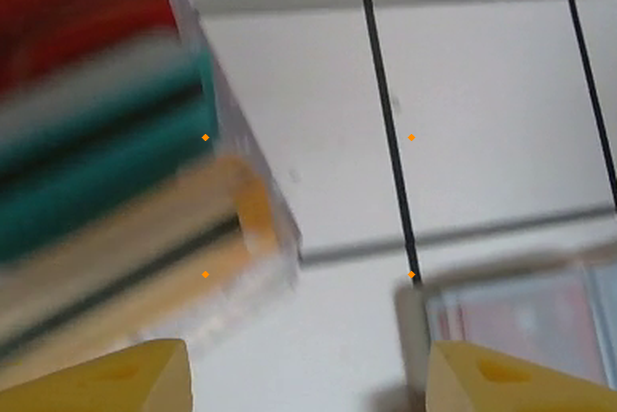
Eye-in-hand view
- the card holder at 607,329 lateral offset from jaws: 12.0 cm right
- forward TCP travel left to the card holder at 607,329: 12.1 cm
